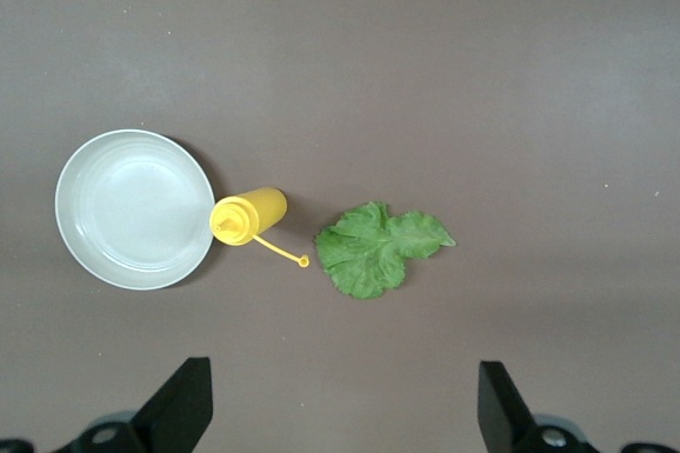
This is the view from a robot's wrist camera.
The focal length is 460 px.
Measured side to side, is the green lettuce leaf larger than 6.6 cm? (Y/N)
Y.
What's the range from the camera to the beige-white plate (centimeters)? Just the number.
57
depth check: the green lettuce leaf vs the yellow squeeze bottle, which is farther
green lettuce leaf
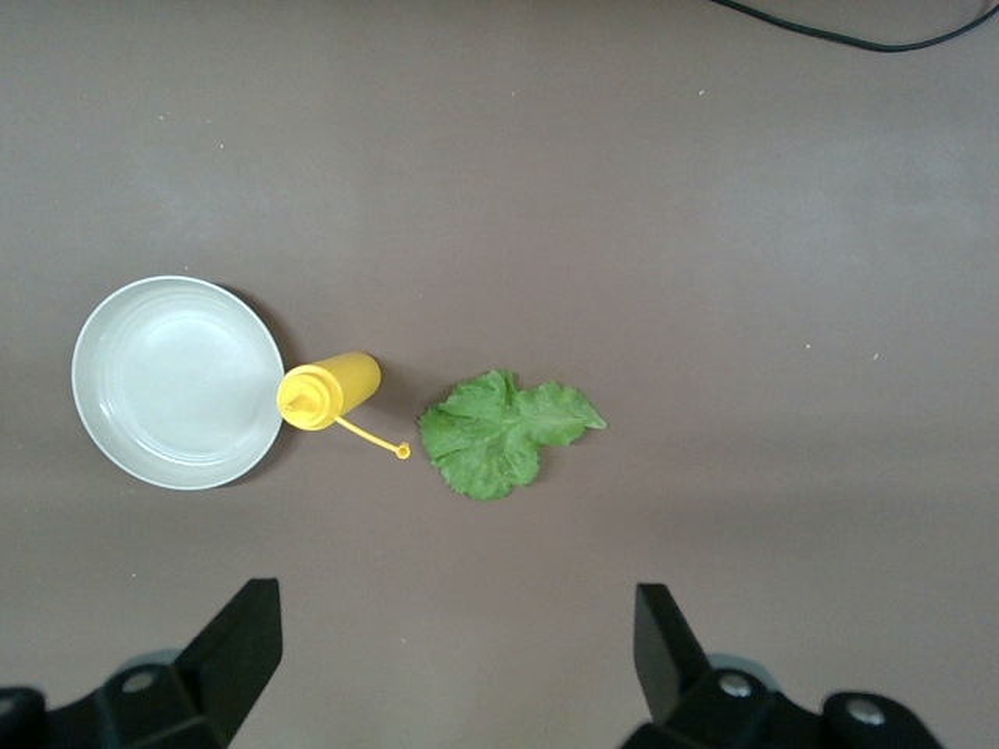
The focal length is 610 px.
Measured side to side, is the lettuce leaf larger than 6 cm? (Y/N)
Y.
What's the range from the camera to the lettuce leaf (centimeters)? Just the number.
56
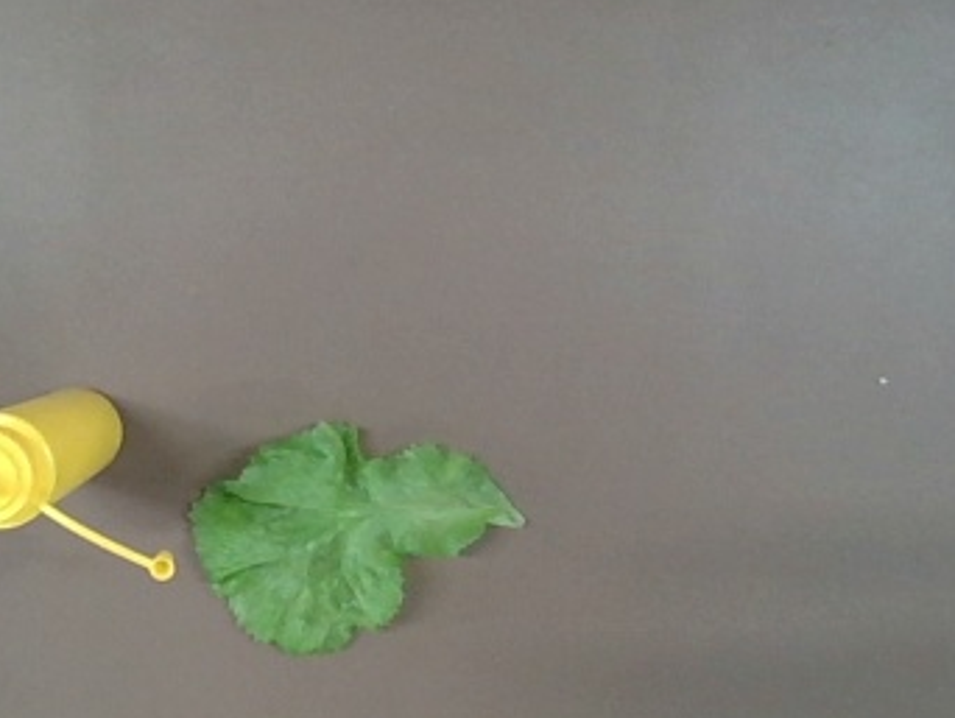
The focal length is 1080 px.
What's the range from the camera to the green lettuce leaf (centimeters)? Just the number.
56
